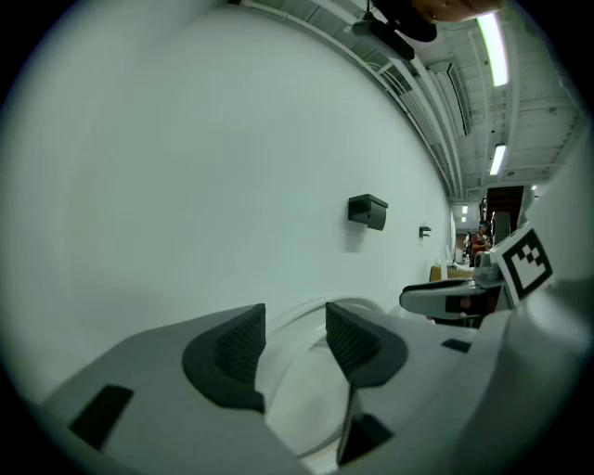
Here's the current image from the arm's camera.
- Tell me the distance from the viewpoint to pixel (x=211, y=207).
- Roughly 34.5 cm.
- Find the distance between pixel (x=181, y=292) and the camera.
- Roughly 30.5 cm.
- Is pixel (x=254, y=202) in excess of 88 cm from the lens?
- No.
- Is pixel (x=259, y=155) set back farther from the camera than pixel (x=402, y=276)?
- No.
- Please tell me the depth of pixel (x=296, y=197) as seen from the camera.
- Roughly 46.6 cm.
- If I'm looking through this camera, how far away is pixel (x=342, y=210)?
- Roughly 57.0 cm.
